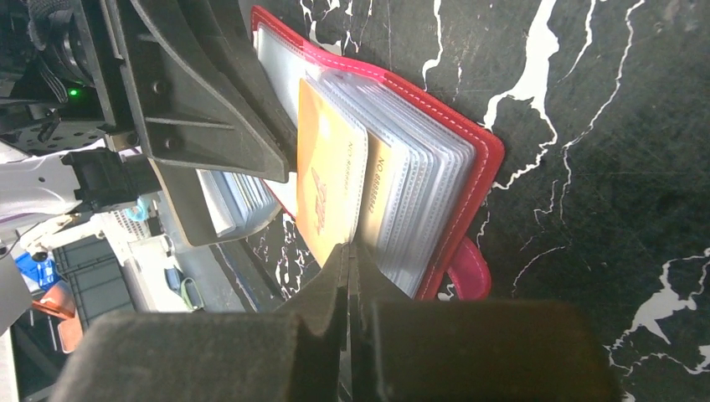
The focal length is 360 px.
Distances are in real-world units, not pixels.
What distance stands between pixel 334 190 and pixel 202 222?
162 mm

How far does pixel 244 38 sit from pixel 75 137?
0.623 feet

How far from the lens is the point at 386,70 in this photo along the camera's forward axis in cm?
14.2

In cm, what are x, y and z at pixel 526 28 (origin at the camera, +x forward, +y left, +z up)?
(9.8, -4.7, 4.8)

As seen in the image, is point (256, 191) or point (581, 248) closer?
point (581, 248)

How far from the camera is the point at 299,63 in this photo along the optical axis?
16.4 centimetres

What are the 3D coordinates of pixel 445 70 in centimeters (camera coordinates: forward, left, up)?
(12.4, -3.1, 4.6)

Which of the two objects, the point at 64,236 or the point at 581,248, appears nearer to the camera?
the point at 581,248

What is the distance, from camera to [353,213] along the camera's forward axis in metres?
0.136

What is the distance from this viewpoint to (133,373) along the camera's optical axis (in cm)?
3.0

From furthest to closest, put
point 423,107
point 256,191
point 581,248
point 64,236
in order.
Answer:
1. point 64,236
2. point 256,191
3. point 423,107
4. point 581,248

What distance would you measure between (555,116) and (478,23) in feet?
0.120

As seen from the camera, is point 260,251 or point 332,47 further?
point 260,251

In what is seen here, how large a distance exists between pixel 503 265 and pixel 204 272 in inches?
26.13

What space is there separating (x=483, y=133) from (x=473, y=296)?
0.065 metres

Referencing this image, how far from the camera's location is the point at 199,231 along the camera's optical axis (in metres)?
0.264

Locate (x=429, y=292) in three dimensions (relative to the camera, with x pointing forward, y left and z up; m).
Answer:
(0.158, -0.032, -0.038)

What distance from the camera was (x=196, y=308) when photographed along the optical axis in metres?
0.868

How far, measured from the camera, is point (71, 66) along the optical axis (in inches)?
8.17

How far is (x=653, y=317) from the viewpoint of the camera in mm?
96

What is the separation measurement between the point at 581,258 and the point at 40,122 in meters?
0.323

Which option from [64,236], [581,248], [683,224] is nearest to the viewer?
[683,224]

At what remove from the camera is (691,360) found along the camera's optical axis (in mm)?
93
